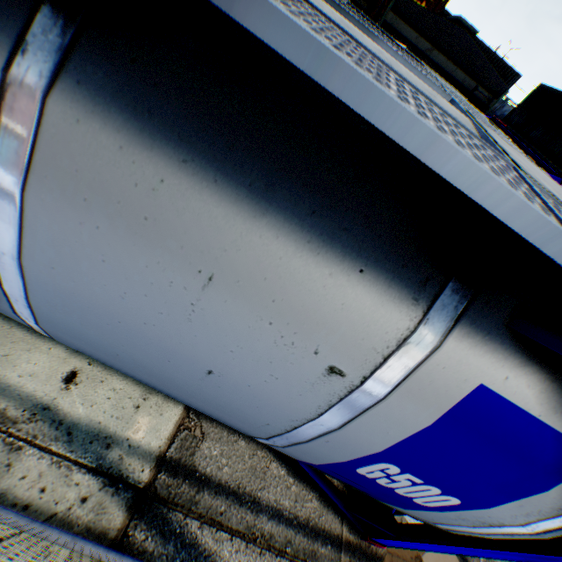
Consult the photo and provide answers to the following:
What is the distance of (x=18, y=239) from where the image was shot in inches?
43.9

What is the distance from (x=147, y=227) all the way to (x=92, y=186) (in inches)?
8.7

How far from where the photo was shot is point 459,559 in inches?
127

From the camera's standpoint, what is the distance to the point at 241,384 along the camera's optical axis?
1376mm

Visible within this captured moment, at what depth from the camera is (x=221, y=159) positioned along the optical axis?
3.13 ft

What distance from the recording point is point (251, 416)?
1593mm

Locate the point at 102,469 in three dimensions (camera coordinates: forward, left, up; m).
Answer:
(2.26, 1.44, -1.51)

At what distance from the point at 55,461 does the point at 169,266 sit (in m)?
2.23

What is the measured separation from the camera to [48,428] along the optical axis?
7.36 feet

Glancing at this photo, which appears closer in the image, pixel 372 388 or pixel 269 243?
pixel 269 243

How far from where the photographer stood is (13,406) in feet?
7.29

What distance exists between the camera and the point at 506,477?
4.60 ft

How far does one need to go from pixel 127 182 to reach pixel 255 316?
0.66 m

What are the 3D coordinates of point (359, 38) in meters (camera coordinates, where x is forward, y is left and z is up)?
(1.35, -0.38, 1.16)

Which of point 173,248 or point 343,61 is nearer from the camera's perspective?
point 343,61

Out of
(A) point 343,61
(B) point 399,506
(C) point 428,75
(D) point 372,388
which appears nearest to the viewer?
(A) point 343,61

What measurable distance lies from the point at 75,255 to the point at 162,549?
2.40m

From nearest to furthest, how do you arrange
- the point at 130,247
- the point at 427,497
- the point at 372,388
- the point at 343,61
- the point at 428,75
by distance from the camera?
the point at 343,61 < the point at 130,247 < the point at 372,388 < the point at 427,497 < the point at 428,75

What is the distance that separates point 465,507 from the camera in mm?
1648

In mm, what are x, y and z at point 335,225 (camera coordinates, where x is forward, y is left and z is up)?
(1020, -199, 202)

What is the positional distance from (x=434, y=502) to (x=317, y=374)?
1.31 metres

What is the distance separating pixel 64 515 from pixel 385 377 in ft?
8.26

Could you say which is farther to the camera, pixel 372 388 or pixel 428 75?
pixel 428 75
